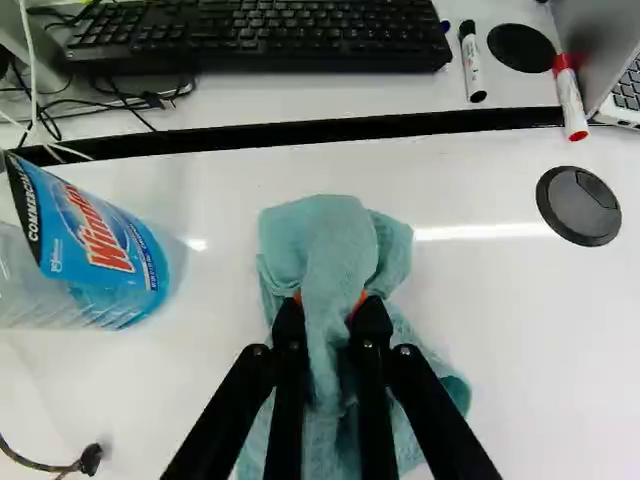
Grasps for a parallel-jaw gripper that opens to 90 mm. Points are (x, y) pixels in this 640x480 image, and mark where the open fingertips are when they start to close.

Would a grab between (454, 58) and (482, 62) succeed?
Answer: Yes

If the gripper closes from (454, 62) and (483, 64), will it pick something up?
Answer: Yes

